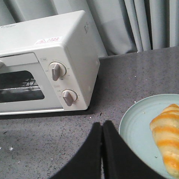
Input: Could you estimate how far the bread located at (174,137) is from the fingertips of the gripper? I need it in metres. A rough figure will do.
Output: About 0.24 metres from the bread located at (174,137).
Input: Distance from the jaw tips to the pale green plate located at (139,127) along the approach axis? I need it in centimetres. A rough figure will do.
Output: That'd be 24 centimetres.
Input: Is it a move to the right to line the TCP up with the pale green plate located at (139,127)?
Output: yes
